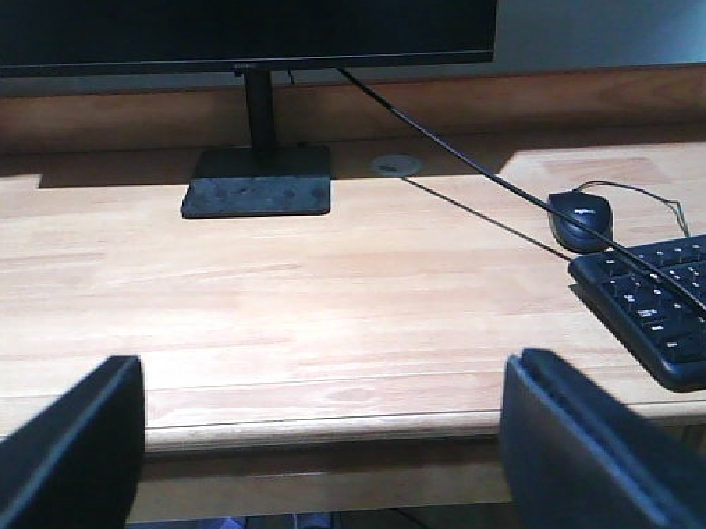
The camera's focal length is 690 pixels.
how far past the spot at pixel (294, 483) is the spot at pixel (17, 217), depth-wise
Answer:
I'd say 0.349 meters.
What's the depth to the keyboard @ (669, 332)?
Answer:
Looks like 0.562 meters.
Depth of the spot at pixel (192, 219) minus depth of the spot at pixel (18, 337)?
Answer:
Something like 0.176 meters.
